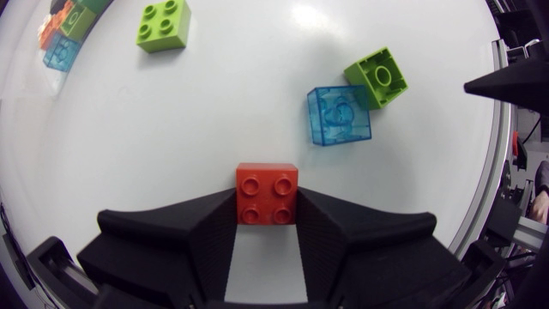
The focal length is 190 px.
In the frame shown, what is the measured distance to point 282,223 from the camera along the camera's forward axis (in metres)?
0.09

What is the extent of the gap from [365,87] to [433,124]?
0.312ft

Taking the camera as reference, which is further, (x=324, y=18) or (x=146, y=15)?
(x=324, y=18)

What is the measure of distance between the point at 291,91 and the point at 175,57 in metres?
0.08

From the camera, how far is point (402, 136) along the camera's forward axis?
0.12 metres

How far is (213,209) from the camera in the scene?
2.39 inches

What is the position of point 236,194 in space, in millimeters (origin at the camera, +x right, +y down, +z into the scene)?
(-15, 27, 93)

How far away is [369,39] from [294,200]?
13.0cm

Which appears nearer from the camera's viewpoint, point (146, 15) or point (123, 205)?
point (146, 15)

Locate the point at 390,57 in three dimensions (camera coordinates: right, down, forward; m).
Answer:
(0.081, -0.054, 0.100)

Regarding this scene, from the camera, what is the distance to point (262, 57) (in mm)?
118

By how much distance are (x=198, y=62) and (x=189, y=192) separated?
0.09m

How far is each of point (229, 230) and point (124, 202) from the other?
99 millimetres

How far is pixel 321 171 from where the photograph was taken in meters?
0.12

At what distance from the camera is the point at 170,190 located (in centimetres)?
11.7

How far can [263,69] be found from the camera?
0.387 feet

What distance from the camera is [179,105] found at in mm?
116

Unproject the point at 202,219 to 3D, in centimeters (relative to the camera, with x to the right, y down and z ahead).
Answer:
(-1.9, 2.3, 5.1)

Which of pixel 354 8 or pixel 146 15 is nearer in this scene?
pixel 146 15

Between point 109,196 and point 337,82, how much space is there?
0.19 metres

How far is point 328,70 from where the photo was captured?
0.394 ft
